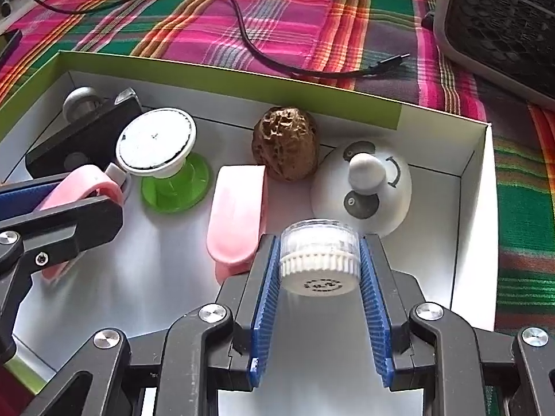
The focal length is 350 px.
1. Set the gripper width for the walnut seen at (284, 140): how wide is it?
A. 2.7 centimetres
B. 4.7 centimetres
A.
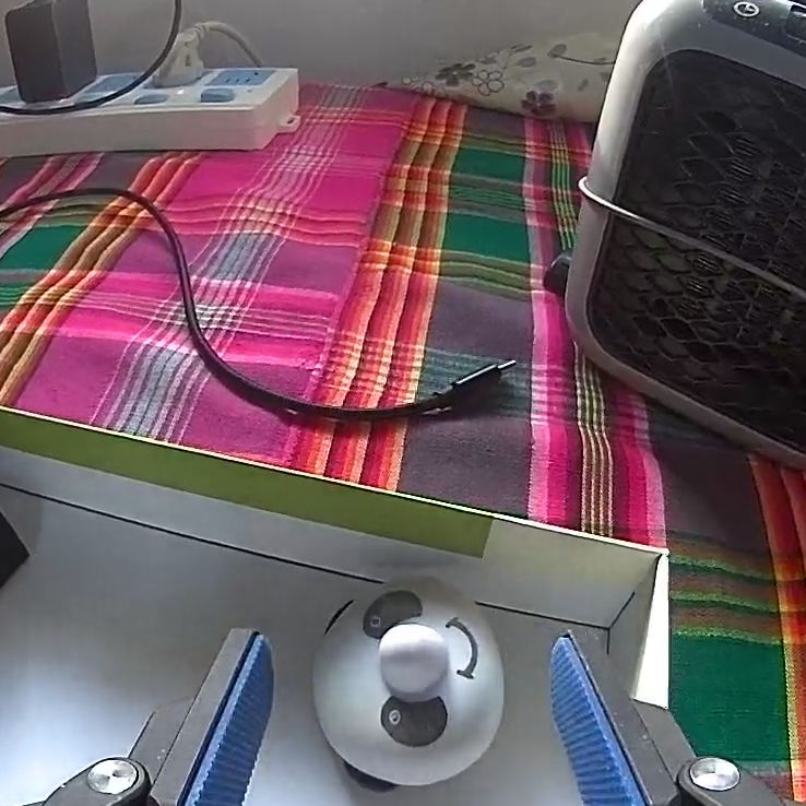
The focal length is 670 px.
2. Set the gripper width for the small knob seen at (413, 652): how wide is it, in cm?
1.3 centimetres.
